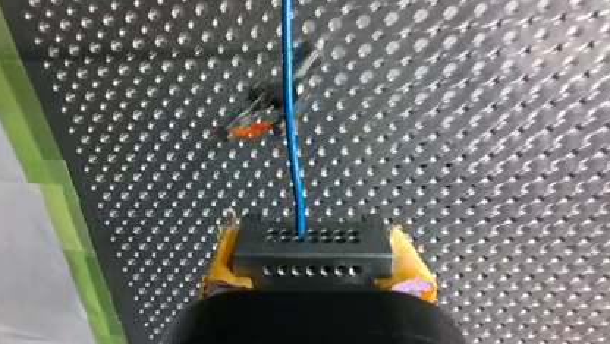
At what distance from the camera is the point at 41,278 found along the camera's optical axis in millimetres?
514

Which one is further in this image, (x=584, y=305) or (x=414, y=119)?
(x=584, y=305)

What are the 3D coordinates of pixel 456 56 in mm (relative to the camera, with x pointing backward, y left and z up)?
(-320, -109, 83)

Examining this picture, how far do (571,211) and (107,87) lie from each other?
0.398 m

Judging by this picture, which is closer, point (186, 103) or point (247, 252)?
point (247, 252)

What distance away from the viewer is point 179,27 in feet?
1.140

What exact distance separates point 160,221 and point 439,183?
268 mm

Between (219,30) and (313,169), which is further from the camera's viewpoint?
(313,169)

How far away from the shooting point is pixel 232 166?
1.294ft

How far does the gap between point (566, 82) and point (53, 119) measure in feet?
1.394

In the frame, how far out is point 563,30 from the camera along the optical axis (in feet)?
0.988

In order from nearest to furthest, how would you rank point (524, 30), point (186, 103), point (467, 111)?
point (524, 30) < point (467, 111) < point (186, 103)

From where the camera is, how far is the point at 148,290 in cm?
48.4

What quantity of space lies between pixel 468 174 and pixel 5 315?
591 millimetres

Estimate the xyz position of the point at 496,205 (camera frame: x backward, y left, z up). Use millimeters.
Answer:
(-366, -158, -28)

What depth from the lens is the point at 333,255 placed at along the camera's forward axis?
0.109 m

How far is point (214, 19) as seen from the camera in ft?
1.115

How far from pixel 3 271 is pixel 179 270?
0.236 metres

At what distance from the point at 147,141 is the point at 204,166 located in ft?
0.181

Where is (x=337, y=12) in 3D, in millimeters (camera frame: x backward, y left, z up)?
(-322, -24, 115)

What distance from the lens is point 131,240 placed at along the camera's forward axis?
45.7 cm

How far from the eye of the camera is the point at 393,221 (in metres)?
0.390

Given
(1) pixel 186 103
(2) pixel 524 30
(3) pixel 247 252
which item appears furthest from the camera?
(1) pixel 186 103
